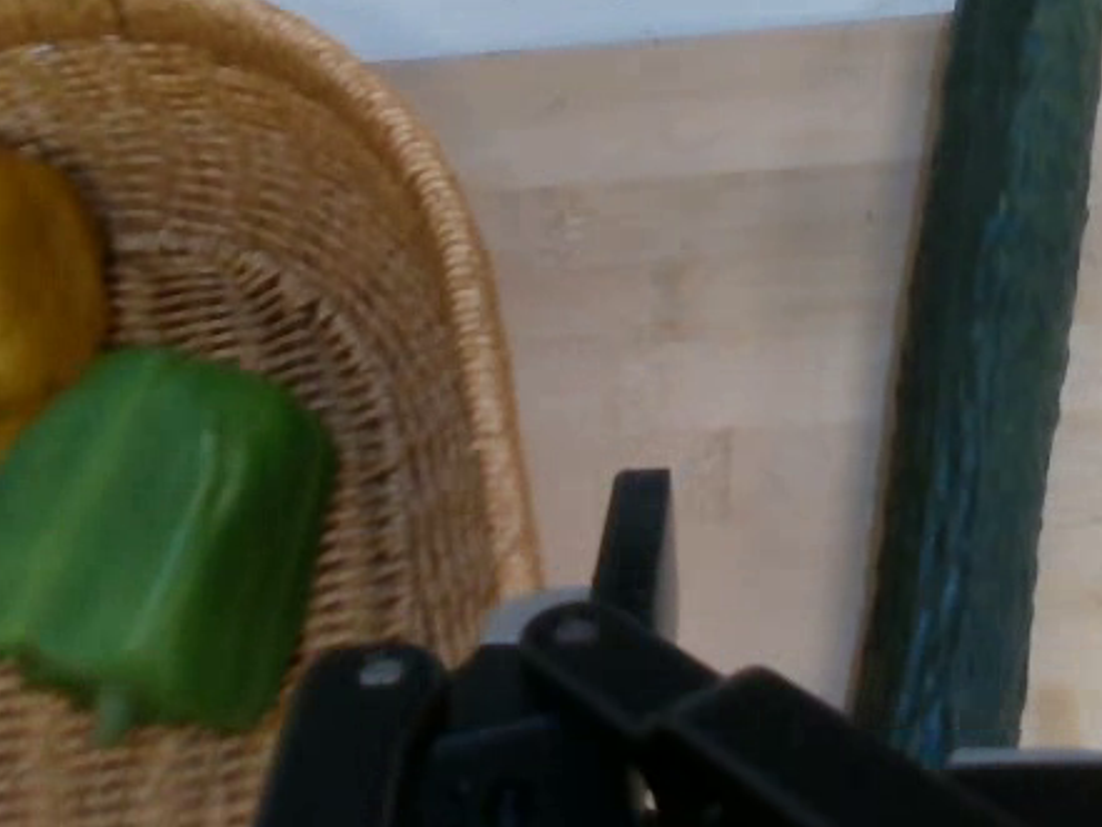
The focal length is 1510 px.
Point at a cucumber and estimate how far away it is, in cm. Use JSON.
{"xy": [998, 328], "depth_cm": 34.3}
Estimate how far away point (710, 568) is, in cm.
37.0
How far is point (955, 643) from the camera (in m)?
0.320
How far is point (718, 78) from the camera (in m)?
0.426
